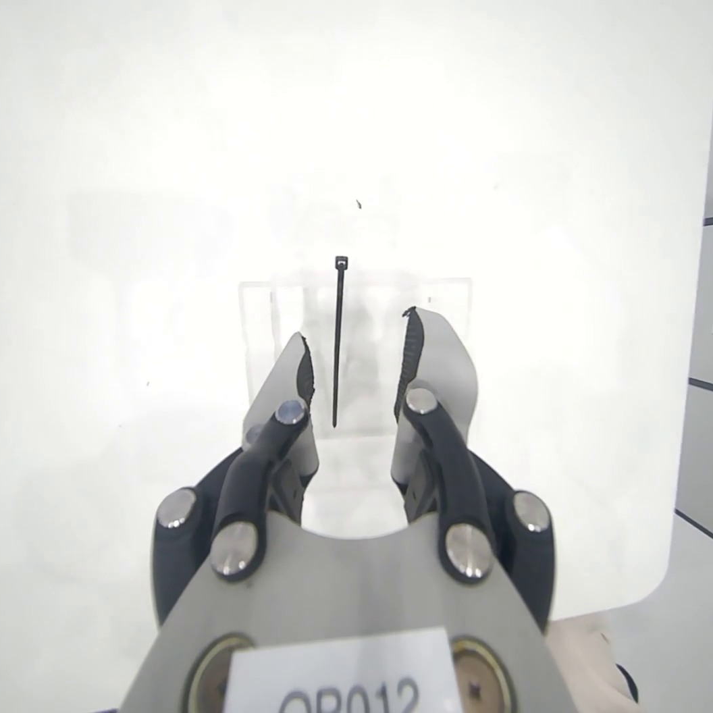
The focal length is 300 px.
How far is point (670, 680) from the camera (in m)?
1.001
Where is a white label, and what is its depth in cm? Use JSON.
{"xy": [403, 672], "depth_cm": 4.4}
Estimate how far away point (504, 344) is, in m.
0.175
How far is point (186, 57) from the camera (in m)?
0.134
